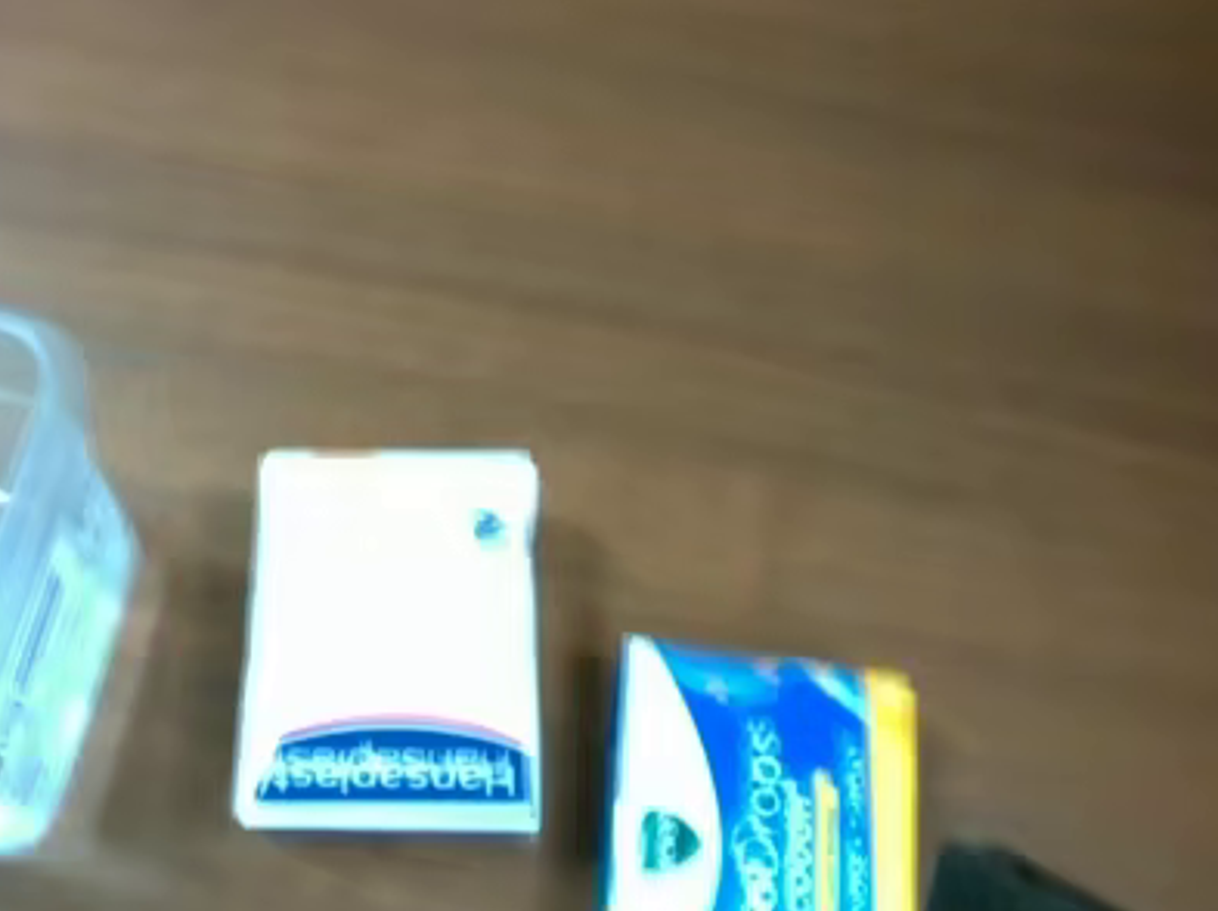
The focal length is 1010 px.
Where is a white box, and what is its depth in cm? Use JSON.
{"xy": [392, 636], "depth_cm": 27.8}
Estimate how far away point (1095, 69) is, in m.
0.436
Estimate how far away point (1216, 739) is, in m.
0.313
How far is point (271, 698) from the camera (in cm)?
27.2
